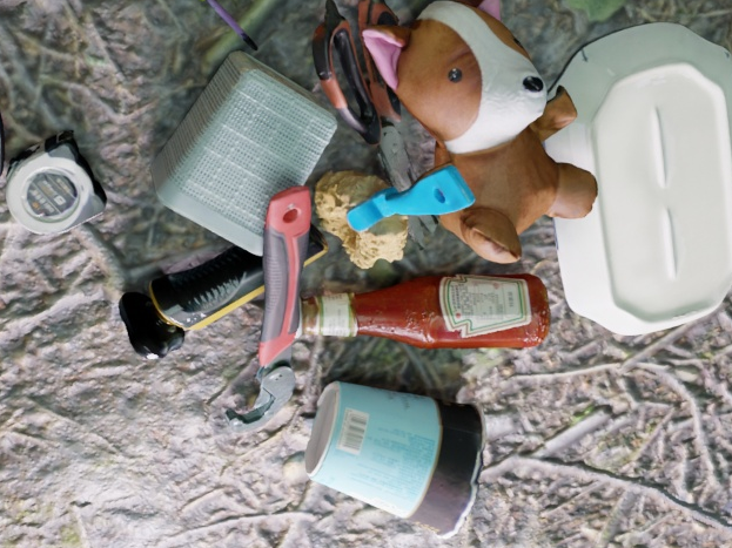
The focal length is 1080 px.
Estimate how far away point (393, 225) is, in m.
0.698
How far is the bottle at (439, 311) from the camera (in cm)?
84.4
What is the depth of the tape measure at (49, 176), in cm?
78.7
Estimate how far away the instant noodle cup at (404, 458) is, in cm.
85.9
